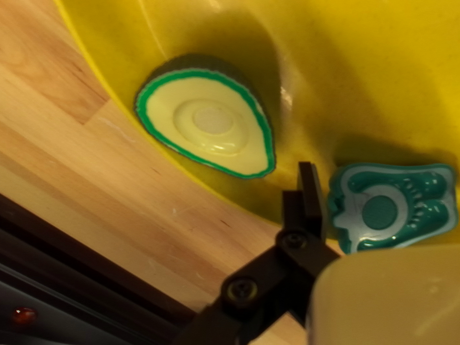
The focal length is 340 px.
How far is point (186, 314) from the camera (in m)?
0.31
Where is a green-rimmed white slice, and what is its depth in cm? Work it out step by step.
Position in the image: (198, 109)
Endpoints: (149, 77), (273, 147)
Size in pixels = √((273 − 149)² + (147 − 77)²) = 142 px
True size ≈ 5.3 cm
Depth = focal length × true size / size in pixels = 340 × 5.3 / 142 = 12.7 cm
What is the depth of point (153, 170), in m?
0.19
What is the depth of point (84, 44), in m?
0.12
